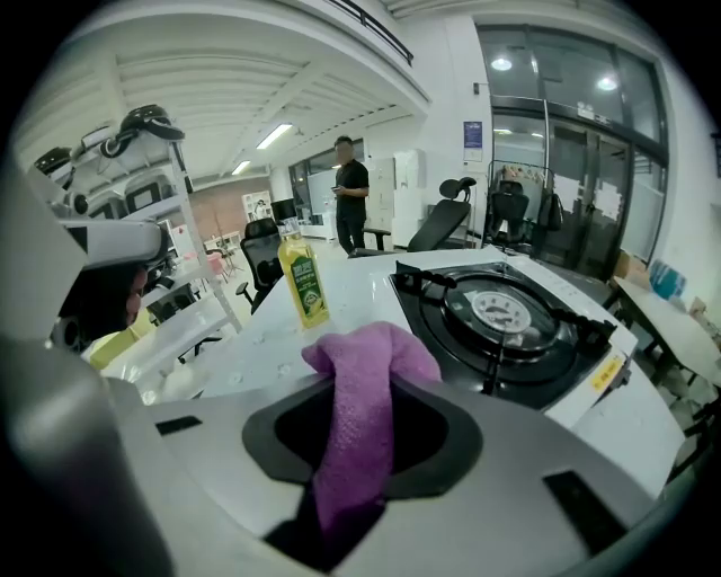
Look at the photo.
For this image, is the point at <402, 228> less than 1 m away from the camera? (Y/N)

N

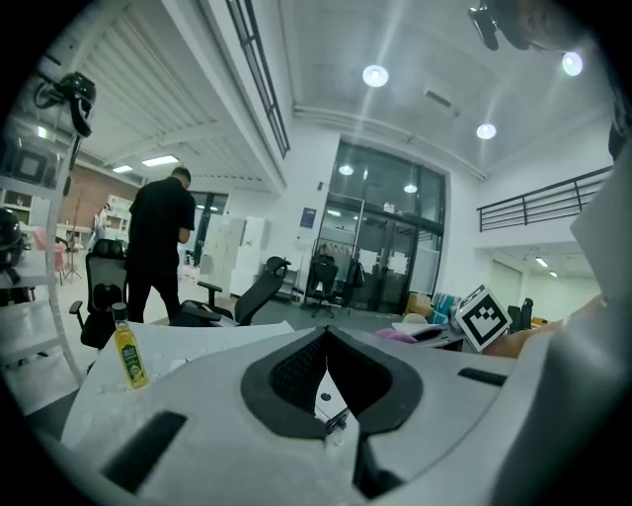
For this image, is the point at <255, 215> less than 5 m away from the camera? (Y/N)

Y

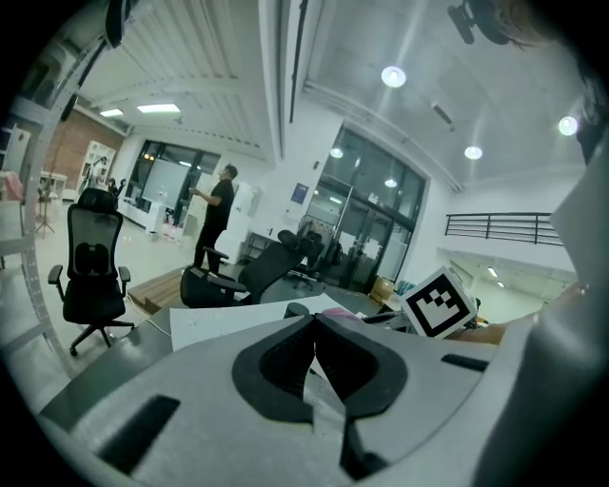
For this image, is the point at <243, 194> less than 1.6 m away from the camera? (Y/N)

N

